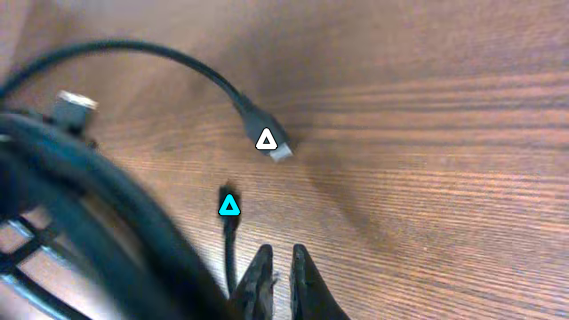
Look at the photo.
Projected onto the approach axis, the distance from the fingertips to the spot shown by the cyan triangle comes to 4.6 inches.
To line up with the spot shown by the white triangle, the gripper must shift left.
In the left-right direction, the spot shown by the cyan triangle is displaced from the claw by 1.6 inches to the left.
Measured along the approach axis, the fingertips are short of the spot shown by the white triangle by 4.6 inches.
